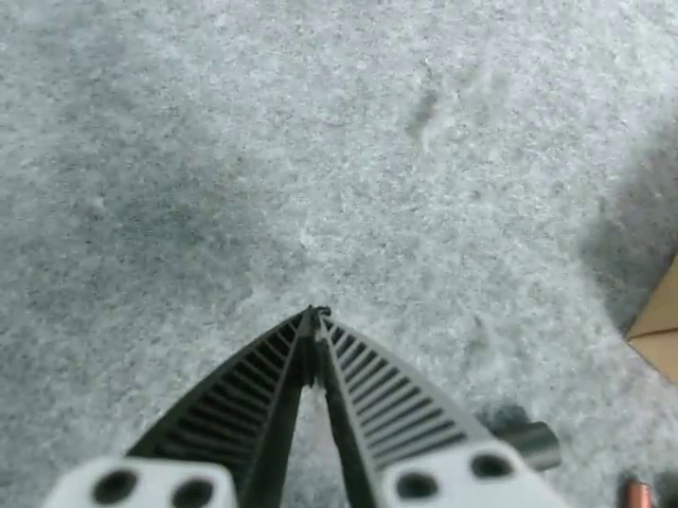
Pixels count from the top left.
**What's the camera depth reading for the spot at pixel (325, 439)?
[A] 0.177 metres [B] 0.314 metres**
A

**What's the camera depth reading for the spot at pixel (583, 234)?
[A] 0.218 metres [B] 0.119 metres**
A

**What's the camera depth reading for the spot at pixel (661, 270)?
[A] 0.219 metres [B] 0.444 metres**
A

